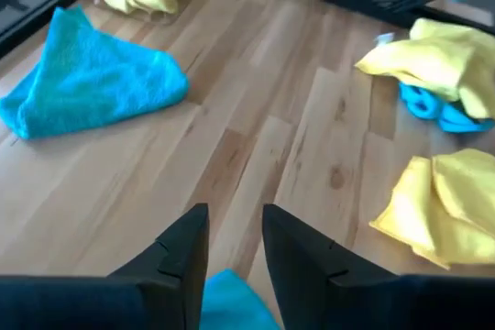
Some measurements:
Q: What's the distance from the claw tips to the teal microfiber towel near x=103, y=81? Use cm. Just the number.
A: 34.0
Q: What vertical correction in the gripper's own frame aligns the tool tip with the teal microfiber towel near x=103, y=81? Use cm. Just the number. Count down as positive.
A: -3.0
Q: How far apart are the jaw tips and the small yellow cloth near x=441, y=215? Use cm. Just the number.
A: 32.9
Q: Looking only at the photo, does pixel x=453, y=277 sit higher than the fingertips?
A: no
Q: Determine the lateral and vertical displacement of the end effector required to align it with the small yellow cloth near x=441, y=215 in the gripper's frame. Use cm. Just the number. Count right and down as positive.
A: [24.4, 10.6]
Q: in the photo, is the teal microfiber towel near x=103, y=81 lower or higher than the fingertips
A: higher
